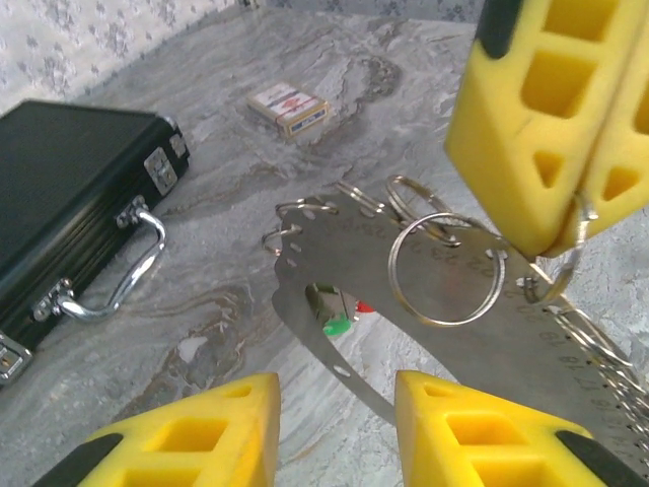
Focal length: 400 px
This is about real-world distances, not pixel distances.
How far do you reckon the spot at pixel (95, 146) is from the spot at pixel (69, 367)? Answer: 7.6 inches.
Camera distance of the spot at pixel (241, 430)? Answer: 2.6 inches.
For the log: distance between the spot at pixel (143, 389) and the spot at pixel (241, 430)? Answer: 9.7 inches.
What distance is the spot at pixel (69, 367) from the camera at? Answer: 11.4 inches.
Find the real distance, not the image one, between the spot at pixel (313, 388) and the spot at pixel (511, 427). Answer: 8.1 inches.
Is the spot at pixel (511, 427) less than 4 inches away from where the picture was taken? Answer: Yes.
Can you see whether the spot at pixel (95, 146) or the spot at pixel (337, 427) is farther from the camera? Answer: The spot at pixel (95, 146).
